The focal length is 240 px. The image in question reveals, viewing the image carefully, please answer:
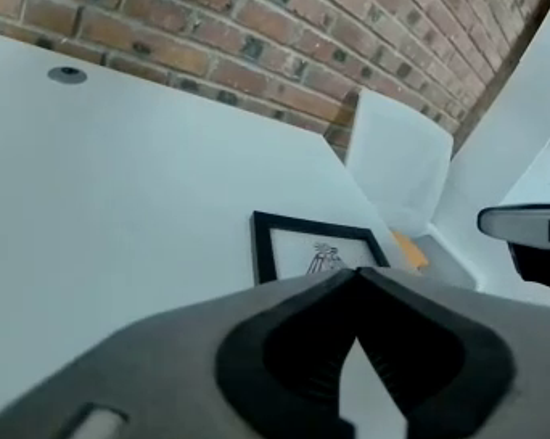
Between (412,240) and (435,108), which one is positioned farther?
(412,240)

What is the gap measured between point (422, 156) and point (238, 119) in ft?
1.75

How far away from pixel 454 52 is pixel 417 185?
0.43 meters

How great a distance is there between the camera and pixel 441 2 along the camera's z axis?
32.6cm

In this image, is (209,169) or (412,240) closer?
(209,169)

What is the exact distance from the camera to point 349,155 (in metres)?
0.51

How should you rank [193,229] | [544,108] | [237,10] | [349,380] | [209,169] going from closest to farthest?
[349,380] < [193,229] < [209,169] < [237,10] < [544,108]

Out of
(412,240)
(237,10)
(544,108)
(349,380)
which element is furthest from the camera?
(412,240)

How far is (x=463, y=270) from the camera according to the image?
651 millimetres

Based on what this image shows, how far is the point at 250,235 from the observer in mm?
246

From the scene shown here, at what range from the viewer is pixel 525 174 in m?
0.47

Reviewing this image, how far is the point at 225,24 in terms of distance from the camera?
34.5cm

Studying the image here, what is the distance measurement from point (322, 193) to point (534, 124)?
2.408ft

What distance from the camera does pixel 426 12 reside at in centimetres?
34.6

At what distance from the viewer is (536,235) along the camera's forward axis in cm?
12.9

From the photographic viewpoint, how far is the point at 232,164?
0.32m

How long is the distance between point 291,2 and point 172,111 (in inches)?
10.95

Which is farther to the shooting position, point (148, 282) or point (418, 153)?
point (418, 153)

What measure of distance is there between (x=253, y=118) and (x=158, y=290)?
0.35m

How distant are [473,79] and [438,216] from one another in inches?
20.18

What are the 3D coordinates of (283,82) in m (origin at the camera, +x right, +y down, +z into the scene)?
(0.005, -0.272, 0.447)

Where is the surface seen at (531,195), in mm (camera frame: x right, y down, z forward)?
(1349, -39, 847)

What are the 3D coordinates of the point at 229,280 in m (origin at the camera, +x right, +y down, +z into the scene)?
(-0.037, 0.048, 0.205)
